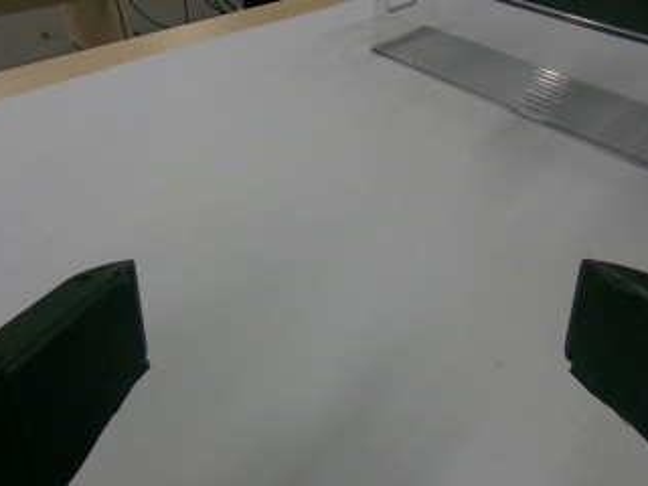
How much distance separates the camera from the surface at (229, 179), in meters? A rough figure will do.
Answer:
It's about 0.26 meters away.
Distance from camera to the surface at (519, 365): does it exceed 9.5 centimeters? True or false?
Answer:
true
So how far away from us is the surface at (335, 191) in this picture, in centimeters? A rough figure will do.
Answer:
Maybe 26 centimeters.
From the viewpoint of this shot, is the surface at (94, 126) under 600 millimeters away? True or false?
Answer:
true
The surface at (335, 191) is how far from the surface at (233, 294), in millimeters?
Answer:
It comes to 94 millimeters.
